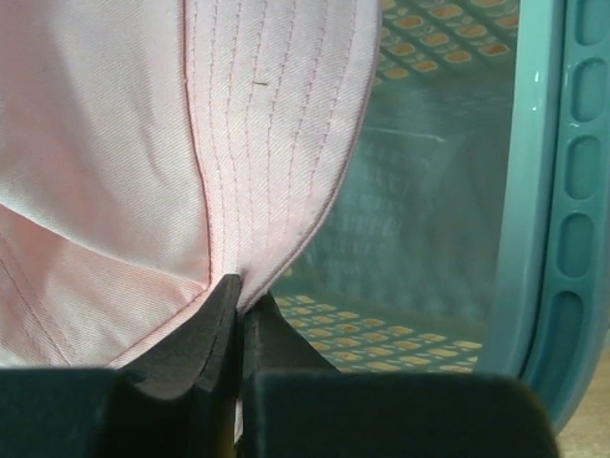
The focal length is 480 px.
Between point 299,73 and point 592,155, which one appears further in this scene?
point 299,73

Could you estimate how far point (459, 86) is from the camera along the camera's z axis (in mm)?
311

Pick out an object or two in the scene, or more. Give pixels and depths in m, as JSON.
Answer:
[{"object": "pink hat", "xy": [122, 117], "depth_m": 0.161}, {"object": "basket", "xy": [567, 179], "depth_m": 0.098}]

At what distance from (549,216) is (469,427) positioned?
8.0 centimetres

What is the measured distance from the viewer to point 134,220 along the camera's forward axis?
162 millimetres

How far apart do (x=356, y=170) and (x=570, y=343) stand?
0.911 feet

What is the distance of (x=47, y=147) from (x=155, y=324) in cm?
7.3

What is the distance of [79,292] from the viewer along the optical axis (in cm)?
16.7

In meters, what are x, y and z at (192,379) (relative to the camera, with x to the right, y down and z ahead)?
(-0.017, 0.023, 0.072)

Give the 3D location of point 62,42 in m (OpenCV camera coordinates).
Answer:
(-0.084, -0.065, 0.160)

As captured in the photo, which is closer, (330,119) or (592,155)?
(592,155)

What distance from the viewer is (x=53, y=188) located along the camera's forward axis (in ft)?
0.527

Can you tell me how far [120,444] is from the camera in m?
0.036

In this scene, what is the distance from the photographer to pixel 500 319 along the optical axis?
0.103 m

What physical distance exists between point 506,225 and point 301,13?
0.078 meters

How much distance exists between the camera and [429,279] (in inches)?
12.50

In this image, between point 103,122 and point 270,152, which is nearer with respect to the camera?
point 270,152

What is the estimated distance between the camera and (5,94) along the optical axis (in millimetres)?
155
